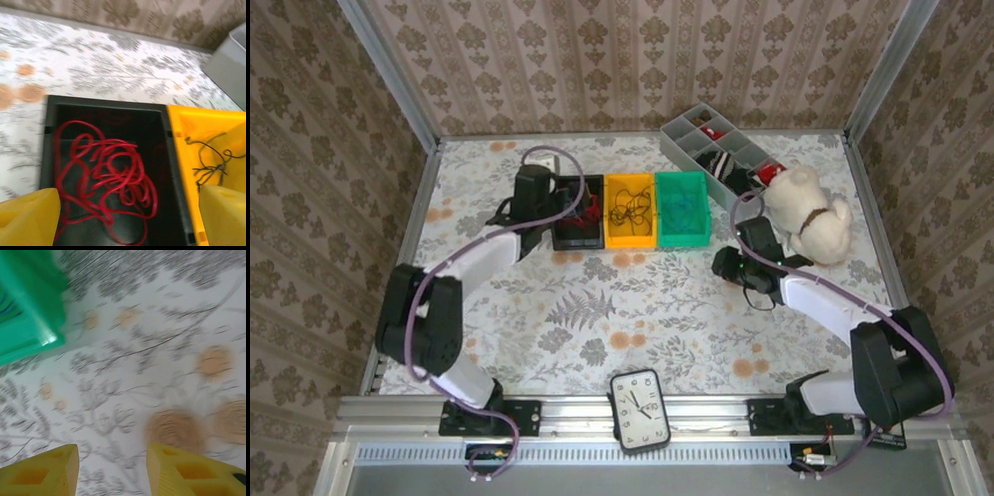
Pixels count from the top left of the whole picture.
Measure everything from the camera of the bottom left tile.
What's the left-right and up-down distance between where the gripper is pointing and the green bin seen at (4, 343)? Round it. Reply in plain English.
The alignment correction needed for the green bin seen at (4, 343) in the tool frame is 7 centimeters to the left and 3 centimeters up.
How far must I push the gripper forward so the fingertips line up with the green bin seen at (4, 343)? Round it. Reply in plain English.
The axial distance from the jaws to the green bin seen at (4, 343) is 6 centimeters.
